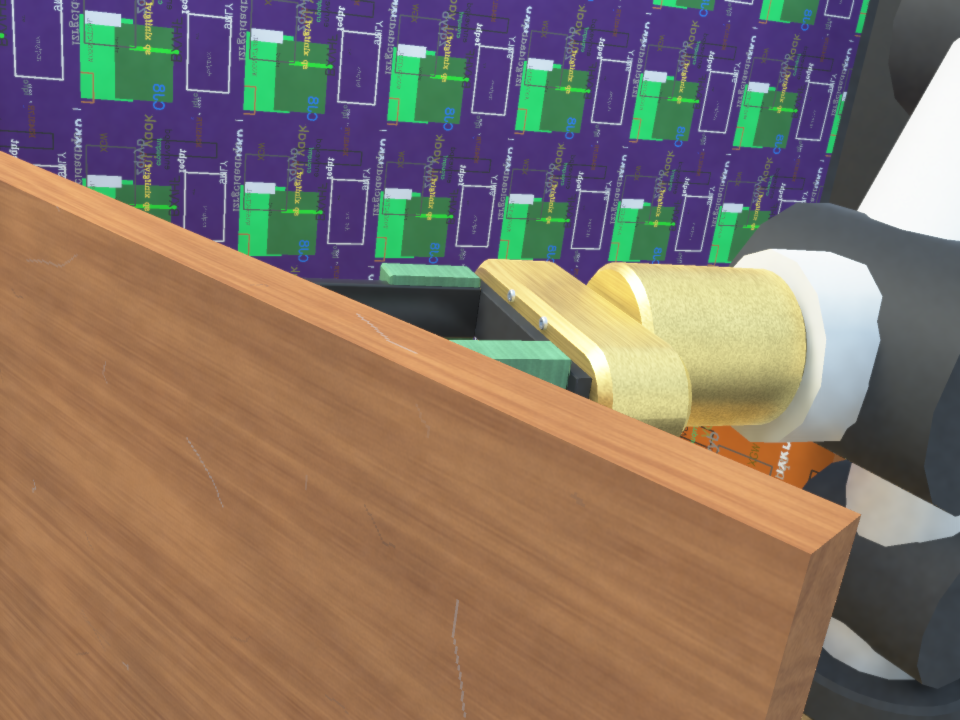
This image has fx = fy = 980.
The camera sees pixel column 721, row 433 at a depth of 84.1cm.
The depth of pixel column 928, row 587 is 60.3cm.
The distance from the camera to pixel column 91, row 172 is 51.2cm.
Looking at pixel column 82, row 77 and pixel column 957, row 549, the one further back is pixel column 957, row 549.
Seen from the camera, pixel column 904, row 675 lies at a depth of 65.8cm.
